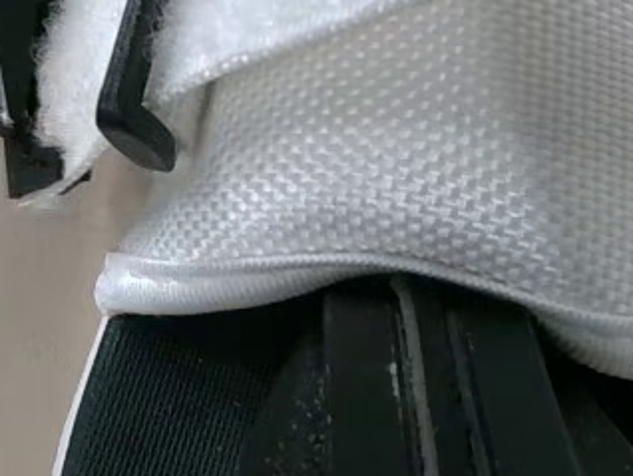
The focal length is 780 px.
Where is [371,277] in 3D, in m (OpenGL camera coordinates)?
(0.005, -0.004, -0.072)

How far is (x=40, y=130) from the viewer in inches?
3.47

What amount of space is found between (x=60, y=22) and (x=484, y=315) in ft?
0.186

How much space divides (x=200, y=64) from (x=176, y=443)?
0.042 meters

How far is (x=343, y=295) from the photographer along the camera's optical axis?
72mm

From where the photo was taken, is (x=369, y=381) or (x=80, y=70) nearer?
(x=369, y=381)

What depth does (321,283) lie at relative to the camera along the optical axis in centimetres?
7.3

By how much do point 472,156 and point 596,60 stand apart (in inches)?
0.67

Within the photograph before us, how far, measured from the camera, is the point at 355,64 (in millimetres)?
70

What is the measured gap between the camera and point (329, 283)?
0.073 meters

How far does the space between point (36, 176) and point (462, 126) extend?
0.167ft

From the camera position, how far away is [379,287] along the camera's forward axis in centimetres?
7.2

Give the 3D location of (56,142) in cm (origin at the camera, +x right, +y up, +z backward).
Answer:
(-2.9, 1.1, -8.7)

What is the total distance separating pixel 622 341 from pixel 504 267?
0.048 feet

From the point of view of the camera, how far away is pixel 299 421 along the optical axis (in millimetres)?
65

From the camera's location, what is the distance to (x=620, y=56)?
0.248 ft

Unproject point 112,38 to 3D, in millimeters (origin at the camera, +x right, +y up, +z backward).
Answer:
(-21, 21, -80)

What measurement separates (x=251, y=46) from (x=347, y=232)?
0.019 meters

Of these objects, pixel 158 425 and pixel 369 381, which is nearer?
pixel 369 381

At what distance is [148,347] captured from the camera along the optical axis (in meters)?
0.090
